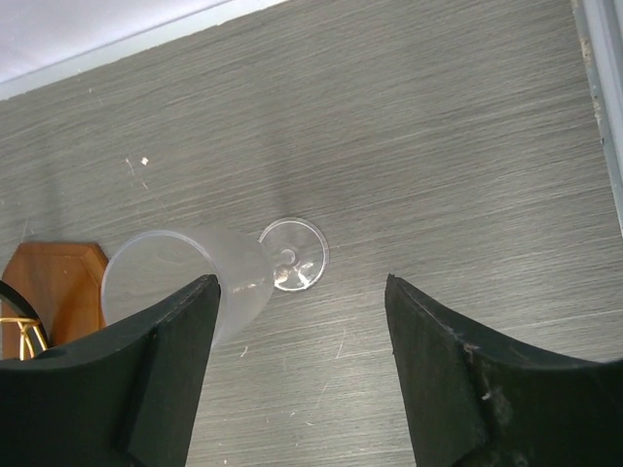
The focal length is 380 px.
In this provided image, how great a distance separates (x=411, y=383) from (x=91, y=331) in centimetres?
36.1

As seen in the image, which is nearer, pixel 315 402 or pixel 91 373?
pixel 91 373

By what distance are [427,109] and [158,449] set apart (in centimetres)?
31.2

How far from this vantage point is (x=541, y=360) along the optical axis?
6.7 centimetres

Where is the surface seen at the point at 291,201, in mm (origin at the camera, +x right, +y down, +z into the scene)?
(-13, -33, 347)

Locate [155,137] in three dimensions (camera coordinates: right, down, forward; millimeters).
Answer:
(-148, -98, 372)

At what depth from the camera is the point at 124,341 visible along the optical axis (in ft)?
0.271

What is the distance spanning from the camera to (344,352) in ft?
1.125

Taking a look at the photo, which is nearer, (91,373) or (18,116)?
(91,373)

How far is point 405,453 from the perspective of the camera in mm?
335

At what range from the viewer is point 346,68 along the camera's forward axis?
333mm

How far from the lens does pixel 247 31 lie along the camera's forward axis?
0.349 m

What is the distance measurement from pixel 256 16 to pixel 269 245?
0.211 m

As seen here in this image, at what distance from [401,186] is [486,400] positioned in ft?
0.906

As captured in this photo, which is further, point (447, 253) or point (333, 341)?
point (333, 341)

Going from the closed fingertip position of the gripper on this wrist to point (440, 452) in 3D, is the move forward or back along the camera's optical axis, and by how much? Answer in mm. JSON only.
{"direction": "back", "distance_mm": 61}

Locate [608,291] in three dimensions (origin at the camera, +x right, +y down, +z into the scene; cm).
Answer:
(24.0, 4.2, 29.9)

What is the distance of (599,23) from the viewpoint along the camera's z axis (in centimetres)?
30.5

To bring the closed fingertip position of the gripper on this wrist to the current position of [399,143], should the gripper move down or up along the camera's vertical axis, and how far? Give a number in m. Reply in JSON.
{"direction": "up", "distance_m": 0.099}

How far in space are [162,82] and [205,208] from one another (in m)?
0.131

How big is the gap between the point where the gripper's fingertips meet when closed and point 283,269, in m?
0.203

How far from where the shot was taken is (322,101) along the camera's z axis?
1.109 feet

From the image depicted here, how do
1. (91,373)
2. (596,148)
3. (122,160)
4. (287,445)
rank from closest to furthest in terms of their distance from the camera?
(91,373) → (596,148) → (287,445) → (122,160)

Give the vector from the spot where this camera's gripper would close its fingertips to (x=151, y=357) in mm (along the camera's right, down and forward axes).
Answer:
(-32, 9, -64)

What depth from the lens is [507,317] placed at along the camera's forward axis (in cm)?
31.5

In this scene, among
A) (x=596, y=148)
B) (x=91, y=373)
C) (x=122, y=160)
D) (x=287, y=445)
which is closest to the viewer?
(x=91, y=373)

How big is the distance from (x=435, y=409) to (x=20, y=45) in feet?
1.571
